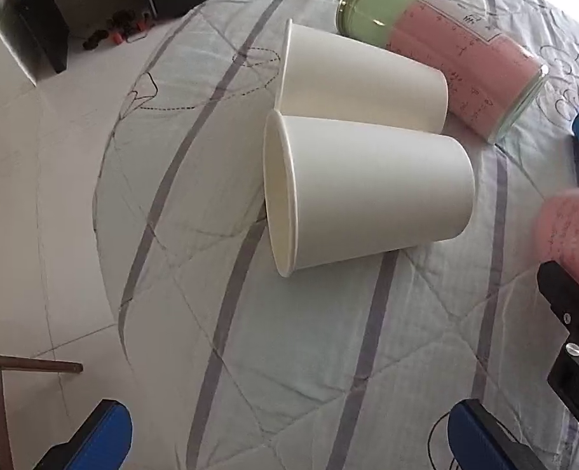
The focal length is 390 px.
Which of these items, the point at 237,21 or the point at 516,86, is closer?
the point at 516,86

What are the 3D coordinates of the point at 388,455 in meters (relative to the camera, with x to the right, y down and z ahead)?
(0.046, 0.101, 0.156)

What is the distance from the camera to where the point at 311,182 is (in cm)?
14.2

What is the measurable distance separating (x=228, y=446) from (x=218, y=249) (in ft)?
0.326

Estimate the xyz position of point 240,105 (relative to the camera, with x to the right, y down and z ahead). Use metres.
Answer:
(-0.031, -0.085, 0.244)

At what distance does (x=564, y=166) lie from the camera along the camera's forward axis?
227 millimetres

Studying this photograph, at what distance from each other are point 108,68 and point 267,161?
147.6 cm

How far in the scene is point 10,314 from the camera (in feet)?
3.069

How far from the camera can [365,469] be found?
0.154m

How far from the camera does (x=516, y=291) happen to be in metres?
0.189

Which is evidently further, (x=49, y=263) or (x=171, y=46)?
(x=49, y=263)

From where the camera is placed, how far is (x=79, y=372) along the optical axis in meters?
0.861

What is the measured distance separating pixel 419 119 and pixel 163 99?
171mm

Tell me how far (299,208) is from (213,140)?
0.115 metres

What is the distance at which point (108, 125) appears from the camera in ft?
3.920

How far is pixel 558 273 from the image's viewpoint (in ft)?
0.518

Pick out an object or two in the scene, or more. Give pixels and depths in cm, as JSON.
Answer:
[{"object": "striped grey quilted cloth", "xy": [309, 382], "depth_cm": 17.3}, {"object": "green lid", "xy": [378, 4], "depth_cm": 21.6}]

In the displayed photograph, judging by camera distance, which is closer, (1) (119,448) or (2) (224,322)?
(1) (119,448)
